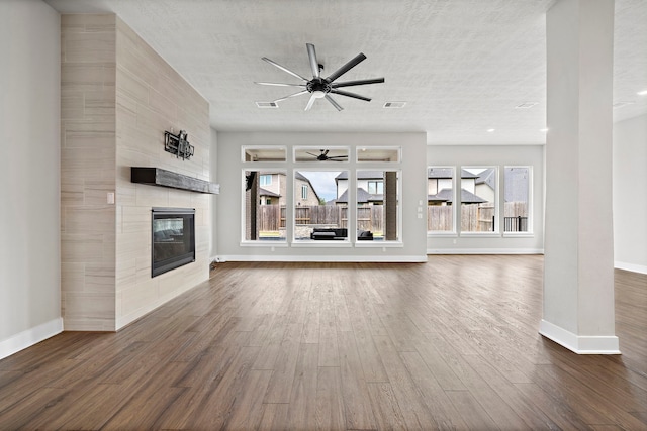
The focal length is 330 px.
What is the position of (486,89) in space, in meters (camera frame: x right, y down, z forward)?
(2.57, -1.99, 5.12)

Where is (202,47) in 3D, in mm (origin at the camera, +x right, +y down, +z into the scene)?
(-1429, -1985, 3848)

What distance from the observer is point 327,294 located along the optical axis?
4.71 meters

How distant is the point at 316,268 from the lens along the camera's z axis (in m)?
6.88

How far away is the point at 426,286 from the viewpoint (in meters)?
5.29

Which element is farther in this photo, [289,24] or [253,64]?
[253,64]

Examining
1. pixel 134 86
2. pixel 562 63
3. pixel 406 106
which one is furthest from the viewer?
pixel 406 106

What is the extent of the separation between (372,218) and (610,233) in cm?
563

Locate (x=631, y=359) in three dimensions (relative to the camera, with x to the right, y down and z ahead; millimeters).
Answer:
(2445, 1148, 2584)

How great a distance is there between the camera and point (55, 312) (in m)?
3.14

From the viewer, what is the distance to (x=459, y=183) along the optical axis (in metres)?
9.36

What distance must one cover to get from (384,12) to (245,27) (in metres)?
1.44

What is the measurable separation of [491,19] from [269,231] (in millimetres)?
6142

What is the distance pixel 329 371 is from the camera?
7.81ft

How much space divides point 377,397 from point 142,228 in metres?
3.06

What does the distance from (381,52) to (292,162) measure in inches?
166

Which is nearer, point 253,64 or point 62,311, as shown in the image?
point 62,311

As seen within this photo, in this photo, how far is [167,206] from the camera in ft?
14.0

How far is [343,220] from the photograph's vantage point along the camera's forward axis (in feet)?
26.6

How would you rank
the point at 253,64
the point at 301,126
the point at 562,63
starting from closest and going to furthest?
1. the point at 562,63
2. the point at 253,64
3. the point at 301,126

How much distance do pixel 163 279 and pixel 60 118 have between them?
2081 millimetres

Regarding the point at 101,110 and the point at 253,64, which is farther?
the point at 253,64

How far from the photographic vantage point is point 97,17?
3.26m
